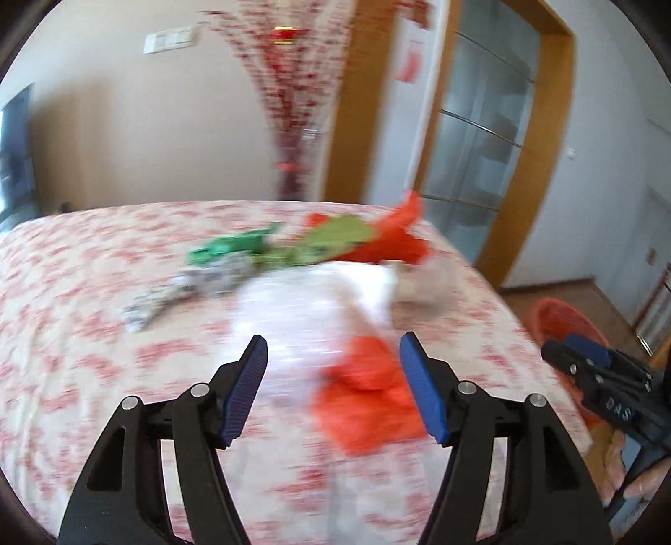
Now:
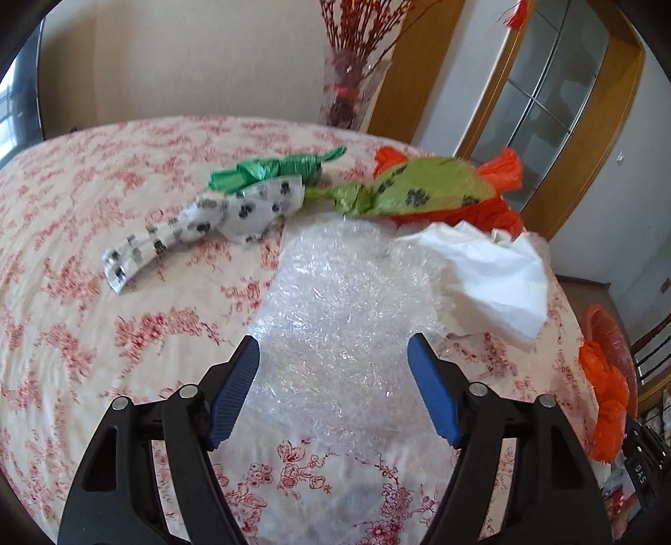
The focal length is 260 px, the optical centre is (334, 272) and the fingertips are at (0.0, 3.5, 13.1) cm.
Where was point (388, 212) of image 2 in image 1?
[308, 263]
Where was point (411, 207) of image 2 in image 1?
[316, 259]
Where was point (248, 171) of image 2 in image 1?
[214, 249]
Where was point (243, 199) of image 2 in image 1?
[214, 268]
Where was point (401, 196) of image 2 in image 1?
[312, 251]
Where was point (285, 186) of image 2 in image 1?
[239, 257]
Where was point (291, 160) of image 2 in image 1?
[243, 237]
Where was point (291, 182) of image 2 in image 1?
[244, 254]
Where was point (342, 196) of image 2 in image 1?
[278, 258]
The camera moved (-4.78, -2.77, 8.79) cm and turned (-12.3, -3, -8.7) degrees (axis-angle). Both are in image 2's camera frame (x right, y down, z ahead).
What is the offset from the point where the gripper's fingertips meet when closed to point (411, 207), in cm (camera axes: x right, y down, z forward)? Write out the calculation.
Same point in image 1: (316, 259)
Lens distortion: small
With the camera's turn undone = (316, 259) rotated by (12.3, 3, 8.7) degrees = (336, 200)
Parallax in x = 336 − 411 = -75 px
Pixels from centre = 336 − 334 = 2 px
Depth = (focal length × move right − pixels from centre × move ahead) / parallax = (260 × (-4.78) − 2 × 8.79) / (-75) = (-1242.8 − 17.58) / (-75) = -1260.38 / (-75) = 16.8 cm
Right of the camera ≈ 5.2 cm
Down from the camera ≈ -4.4 cm
From the fingertips = (right, down, depth) − fingertips = (5.2, -4.4, 16.8) − (0.0, 3.5, 13.1) = (5.2, -7.9, 3.7) cm
Between the fingers? no
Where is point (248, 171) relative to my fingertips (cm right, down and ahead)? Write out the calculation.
Same point in image 1: (214, 249)
Lens distortion: too large to triangulate
Estimated depth ≈ 19.2 cm
Right of the camera ≈ -7.0 cm
Down from the camera ≈ -8.2 cm
From the fingertips = (right, down, depth) − fingertips = (-7.0, -8.2, 19.2) − (0.0, 3.5, 13.1) = (-7.0, -11.7, 6.1) cm
Between the fingers? no
